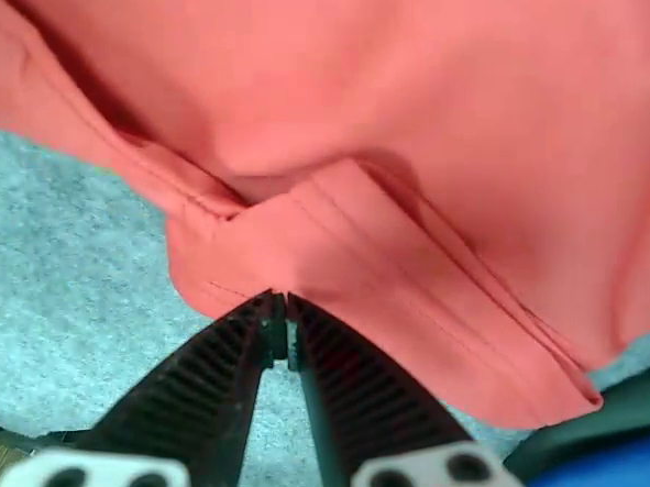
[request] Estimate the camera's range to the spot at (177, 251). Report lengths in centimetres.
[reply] ~15.1 cm
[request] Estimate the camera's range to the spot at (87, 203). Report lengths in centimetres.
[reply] ~15.7 cm
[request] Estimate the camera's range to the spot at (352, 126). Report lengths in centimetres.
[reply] ~12.3 cm
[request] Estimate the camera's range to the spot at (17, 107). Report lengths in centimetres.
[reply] ~12.9 cm
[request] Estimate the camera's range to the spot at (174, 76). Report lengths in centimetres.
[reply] ~12.5 cm
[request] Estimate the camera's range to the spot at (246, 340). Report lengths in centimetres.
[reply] ~11.1 cm
